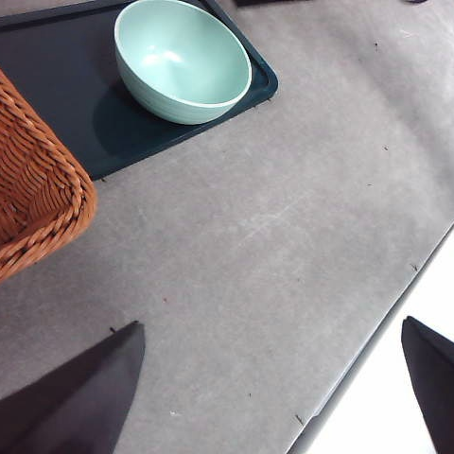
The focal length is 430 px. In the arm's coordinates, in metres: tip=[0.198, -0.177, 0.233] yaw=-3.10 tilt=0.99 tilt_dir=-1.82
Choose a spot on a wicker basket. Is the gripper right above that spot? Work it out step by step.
Wicker basket: at (28, 191)
Spot straight below the gripper: (149, 430)
Offset right in the picture ≈ -0.108 m
Offset up in the picture ≈ 0.138 m
Picture right, in the arm's axes = (cos(yaw), sin(yaw)) = (cos(-3.10), sin(-3.10)) = (-0.999, -0.042)
Picture up, in the arm's axes = (-sin(yaw), cos(yaw)) = (0.042, -0.999)
Move = offset right × picture right + offset up × picture up = -0.108 × (-0.999, -0.042) + 0.138 × (0.042, -0.999) = (0.114, -0.133) m
New position = tip + move = (0.198, -0.177) + (0.114, -0.133) = (0.312, -0.310) m
Length of the move = √(0.114² + (-0.133)²) = 0.175 m
Lined up (within 0.02 m)? 0.175 ≥ 0.02, so no
